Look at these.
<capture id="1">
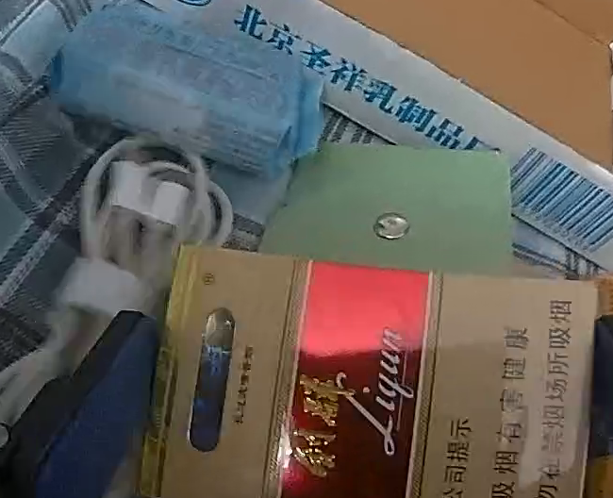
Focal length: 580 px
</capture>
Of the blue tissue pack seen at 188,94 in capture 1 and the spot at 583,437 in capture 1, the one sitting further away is the blue tissue pack seen at 188,94 in capture 1.
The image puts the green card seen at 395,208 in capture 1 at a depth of 166 mm.
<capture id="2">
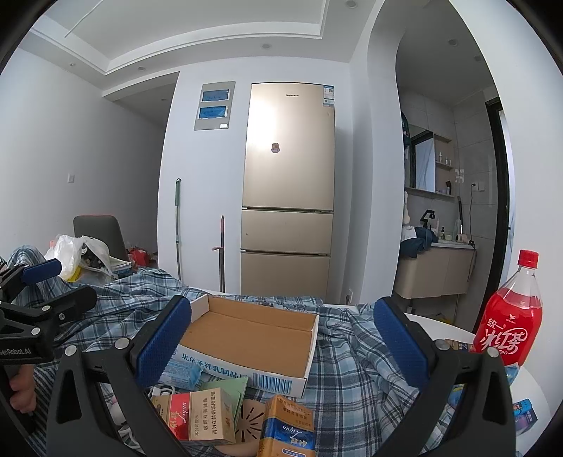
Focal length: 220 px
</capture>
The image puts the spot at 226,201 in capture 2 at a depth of 1725 mm.
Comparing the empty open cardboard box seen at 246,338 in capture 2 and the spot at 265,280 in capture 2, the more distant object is the spot at 265,280 in capture 2.
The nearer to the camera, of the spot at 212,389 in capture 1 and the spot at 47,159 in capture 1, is the spot at 212,389 in capture 1.
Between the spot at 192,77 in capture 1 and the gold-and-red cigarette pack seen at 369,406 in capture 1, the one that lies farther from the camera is the spot at 192,77 in capture 1.
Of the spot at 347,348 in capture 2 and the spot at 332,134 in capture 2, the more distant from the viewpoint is the spot at 332,134 in capture 2.
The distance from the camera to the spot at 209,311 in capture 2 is 434 mm.
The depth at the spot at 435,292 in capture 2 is 1293 mm.
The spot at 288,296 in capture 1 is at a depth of 115 mm.
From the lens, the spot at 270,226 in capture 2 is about 1226 mm away.
